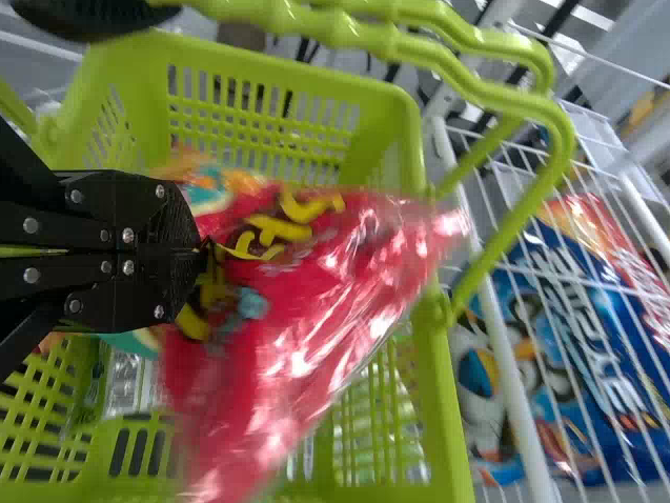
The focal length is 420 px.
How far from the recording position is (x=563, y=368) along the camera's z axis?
1.246ft

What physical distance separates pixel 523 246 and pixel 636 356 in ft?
0.451

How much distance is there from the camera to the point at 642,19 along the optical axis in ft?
6.135

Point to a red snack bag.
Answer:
[315,284]

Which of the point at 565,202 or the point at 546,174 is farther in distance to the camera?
the point at 565,202

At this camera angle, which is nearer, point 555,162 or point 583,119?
point 555,162

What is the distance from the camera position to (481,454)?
16.72 inches

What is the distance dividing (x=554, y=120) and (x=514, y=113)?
17 millimetres

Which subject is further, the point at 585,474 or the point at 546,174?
the point at 585,474

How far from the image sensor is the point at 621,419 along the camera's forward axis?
34.4 centimetres

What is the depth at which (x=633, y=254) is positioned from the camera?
16.05 inches

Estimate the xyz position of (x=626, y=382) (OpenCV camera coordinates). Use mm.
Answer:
(252, 114, 353)

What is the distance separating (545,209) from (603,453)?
235 mm

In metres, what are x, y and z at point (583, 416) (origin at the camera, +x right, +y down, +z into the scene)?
(0.218, 0.145, 0.359)

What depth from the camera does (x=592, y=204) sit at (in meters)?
0.438

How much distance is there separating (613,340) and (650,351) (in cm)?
2.9

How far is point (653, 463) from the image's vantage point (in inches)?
12.90

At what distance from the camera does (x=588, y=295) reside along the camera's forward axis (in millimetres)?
388
